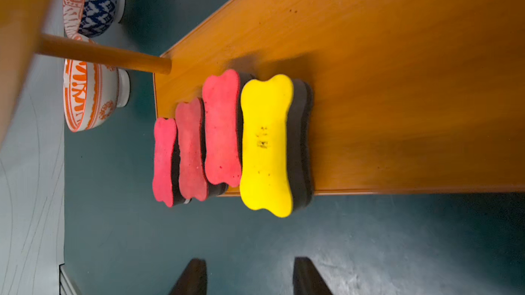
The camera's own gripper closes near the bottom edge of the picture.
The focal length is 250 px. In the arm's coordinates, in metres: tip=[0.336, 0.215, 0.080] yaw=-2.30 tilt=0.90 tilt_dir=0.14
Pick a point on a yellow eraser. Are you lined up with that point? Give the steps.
Yellow eraser: at (266, 98)
Spot straight below the gripper: (330, 237)
Gap right in the picture ~ -0.021 m
Gap up in the picture ~ 0.073 m
Picture right, in the arm's axes = (cos(yaw), sin(yaw)) = (cos(-2.30), sin(-2.30)) = (-0.666, -0.746)
Picture up, in the arm's axes = (-sin(yaw), cos(yaw)) = (0.746, -0.666)
Move = gap right * picture right + gap up * picture up = -0.021 * (-0.666, -0.746) + 0.073 * (0.746, -0.666) = (0.068, -0.033) m
New position = tip + move = (0.336, 0.215) + (0.068, -0.033) = (0.404, 0.182) m
Length of the move = sqrt(0.068**2 + (-0.033)**2) = 0.076 m
Lined up (within 0.02 m)? 0.076 >= 0.02, so no
